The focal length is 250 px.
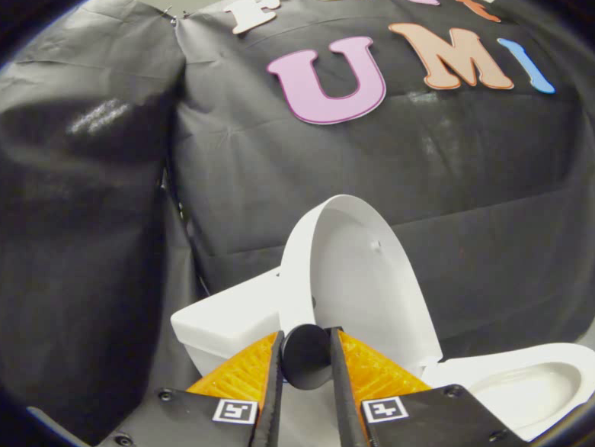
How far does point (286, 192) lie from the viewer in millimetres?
617

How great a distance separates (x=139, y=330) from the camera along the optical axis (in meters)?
0.371

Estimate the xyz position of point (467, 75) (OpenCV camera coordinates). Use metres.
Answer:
(0.448, -0.478, 0.437)

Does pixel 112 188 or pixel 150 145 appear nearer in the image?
pixel 112 188

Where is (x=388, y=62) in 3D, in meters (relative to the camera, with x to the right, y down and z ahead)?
(0.233, -0.499, 0.501)

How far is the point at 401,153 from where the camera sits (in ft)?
1.798

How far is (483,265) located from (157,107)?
3.344ft

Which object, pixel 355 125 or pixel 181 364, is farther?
pixel 355 125

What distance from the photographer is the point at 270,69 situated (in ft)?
1.929

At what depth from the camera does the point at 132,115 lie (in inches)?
18.42

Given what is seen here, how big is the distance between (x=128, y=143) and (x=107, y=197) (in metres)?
0.170

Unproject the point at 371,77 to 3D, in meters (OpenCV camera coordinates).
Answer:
(0.182, -0.438, 0.521)

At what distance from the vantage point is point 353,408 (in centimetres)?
6.0

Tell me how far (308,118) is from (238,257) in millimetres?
454

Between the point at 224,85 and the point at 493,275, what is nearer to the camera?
the point at 493,275

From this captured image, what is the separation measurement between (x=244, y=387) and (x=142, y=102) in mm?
731

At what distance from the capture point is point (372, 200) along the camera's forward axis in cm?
57.8

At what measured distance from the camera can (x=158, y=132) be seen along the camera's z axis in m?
0.575

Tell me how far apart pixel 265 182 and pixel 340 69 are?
0.412 meters

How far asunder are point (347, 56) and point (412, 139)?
32.5 cm

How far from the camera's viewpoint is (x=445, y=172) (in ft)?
1.724
